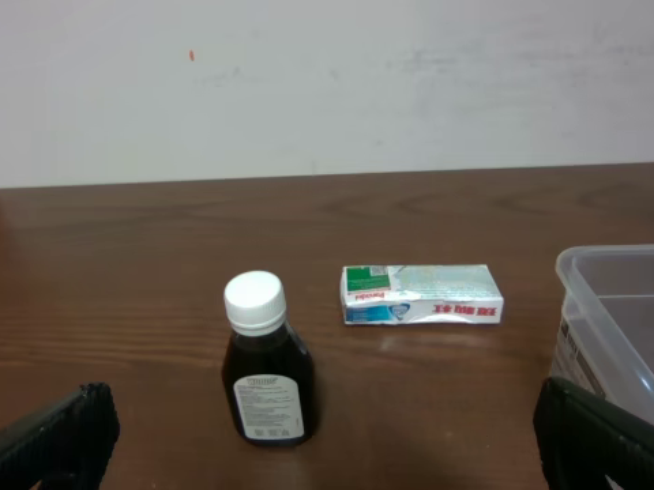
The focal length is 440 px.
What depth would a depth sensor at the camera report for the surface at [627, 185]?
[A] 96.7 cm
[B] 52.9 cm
[B]

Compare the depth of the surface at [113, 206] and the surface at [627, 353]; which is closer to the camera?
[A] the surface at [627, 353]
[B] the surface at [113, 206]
[A]

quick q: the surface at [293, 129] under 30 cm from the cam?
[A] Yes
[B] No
[B]

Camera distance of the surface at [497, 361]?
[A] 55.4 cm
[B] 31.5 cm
[B]

